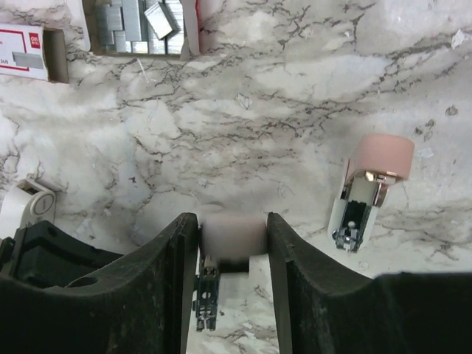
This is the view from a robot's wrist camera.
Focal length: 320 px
Query: Can you tell me the distance from the gripper's fingers to the box at (18, 49)? Answer in millimetres. Format: JSON
Result: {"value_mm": 210}
